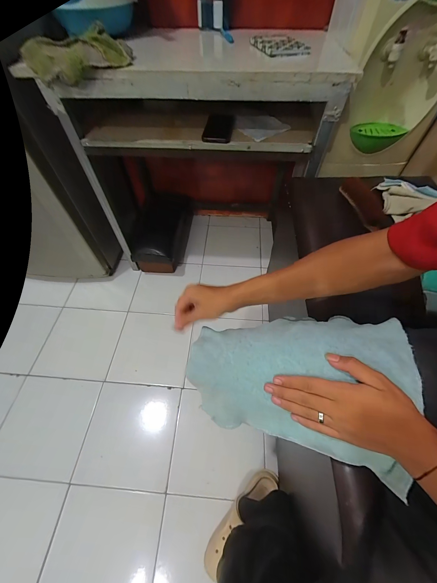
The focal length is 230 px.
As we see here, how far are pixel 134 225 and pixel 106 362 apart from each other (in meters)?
0.864

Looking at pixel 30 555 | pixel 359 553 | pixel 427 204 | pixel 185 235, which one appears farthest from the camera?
pixel 185 235

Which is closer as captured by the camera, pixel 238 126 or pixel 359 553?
pixel 359 553

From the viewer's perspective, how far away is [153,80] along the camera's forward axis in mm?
552

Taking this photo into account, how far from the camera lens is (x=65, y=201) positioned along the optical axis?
2.680 feet

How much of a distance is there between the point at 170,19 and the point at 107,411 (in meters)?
1.334

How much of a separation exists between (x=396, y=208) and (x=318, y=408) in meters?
0.502

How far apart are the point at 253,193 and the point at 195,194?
320 mm

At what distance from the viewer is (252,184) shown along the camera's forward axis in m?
1.166

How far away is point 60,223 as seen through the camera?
2.918ft

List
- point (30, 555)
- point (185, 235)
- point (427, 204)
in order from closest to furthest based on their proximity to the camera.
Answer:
point (427, 204)
point (30, 555)
point (185, 235)

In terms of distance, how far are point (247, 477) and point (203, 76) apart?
1.099 m

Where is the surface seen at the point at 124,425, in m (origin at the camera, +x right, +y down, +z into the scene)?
(-0.331, 0.474, 0.822)

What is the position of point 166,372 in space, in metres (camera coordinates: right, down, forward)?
(-0.206, 0.319, 0.913)

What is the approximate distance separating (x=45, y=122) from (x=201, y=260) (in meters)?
0.777

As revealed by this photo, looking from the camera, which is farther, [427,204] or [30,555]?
[30,555]

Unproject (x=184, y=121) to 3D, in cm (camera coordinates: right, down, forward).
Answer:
(-10.8, -54.5, 74.8)

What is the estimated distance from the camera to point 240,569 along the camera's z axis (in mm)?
442

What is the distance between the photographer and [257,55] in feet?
2.099

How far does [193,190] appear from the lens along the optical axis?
1261 millimetres

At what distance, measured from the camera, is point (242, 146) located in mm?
662

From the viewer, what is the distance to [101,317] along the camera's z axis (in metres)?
1.050

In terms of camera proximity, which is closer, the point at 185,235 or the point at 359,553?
the point at 359,553
